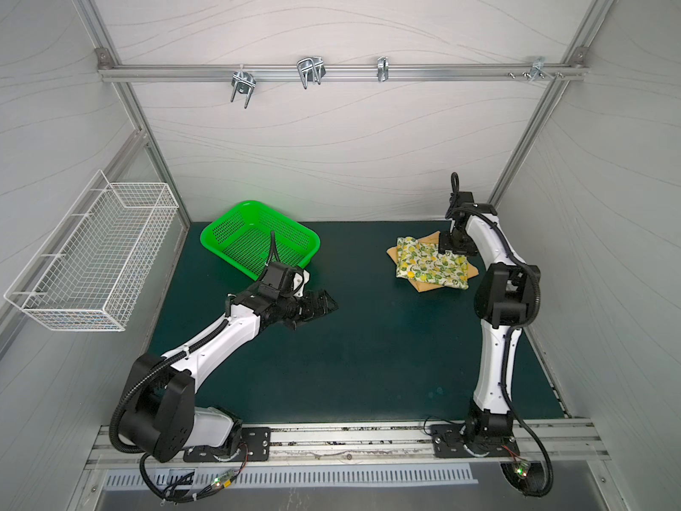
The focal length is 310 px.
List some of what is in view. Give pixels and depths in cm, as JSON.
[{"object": "metal bolt bracket", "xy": [539, 68], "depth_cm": 78.5}, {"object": "aluminium top crossbar", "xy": [520, 70], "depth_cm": 81.8}, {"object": "left rear frame post", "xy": [130, 102], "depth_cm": 87.5}]
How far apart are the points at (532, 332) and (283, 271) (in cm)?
85.3
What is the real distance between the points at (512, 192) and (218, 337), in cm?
109.7
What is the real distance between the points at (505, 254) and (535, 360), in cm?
46.2
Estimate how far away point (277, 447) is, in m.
0.758
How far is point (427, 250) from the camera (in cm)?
111.2
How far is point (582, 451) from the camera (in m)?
0.751
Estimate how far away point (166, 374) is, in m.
0.453
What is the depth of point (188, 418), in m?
0.439
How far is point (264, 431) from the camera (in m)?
0.765
